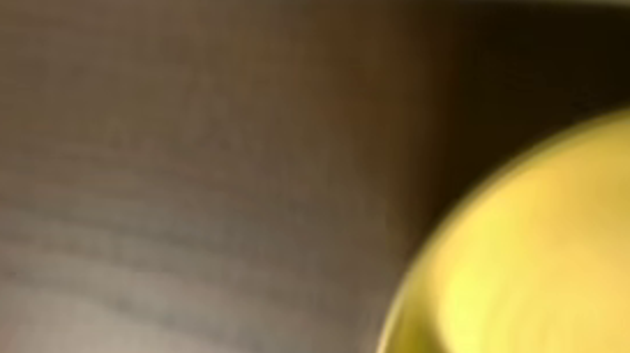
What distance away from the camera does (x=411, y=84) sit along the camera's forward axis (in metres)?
0.183

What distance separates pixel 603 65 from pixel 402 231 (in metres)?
0.062

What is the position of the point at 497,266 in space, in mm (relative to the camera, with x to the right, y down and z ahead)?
(45, 22, 184)

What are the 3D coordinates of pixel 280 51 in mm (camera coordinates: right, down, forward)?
(-8, -29, 183)

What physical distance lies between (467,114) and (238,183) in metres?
0.058

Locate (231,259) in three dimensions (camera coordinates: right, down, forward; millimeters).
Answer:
(-21, 21, 188)

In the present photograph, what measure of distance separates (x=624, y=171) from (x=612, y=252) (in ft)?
0.066

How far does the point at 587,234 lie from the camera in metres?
0.183

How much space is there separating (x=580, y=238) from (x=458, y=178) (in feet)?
0.110

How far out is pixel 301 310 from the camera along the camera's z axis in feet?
0.621

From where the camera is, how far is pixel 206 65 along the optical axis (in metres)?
0.183

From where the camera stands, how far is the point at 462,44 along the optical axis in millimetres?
181

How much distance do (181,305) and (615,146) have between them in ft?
0.371

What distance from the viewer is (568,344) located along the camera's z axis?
0.186 m

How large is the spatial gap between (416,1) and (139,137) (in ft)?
0.244

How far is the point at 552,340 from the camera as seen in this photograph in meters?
0.186

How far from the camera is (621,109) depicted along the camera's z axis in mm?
181

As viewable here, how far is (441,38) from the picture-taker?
0.181 meters
